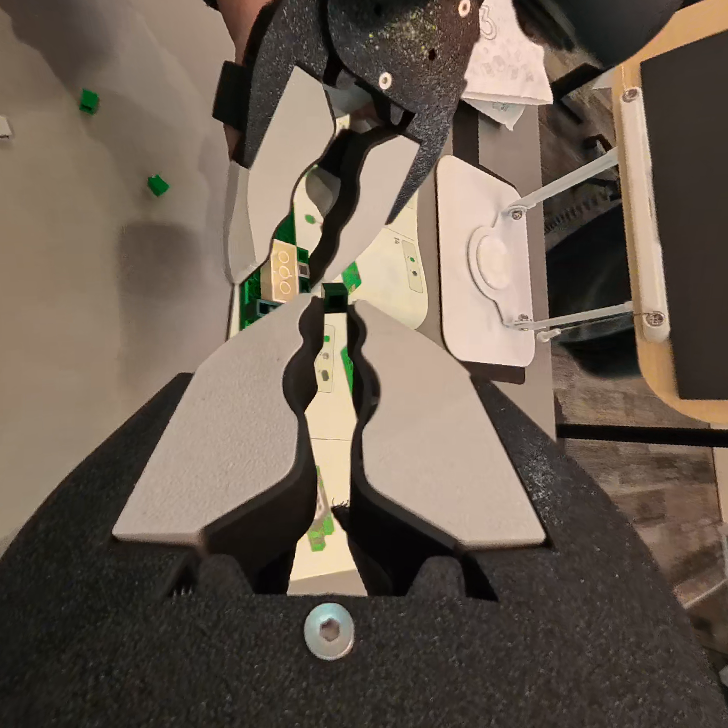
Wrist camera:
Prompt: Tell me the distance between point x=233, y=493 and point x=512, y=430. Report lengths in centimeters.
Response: They're about 5 centimeters apart.

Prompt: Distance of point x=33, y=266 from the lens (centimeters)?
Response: It's 22 centimeters away.

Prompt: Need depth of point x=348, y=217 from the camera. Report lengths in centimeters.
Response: Roughly 20 centimeters.

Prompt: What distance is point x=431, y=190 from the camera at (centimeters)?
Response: Somewhere near 45 centimeters.

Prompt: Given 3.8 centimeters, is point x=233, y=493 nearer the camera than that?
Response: no

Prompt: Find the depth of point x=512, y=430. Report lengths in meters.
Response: It's roughly 0.08 meters from the lens.

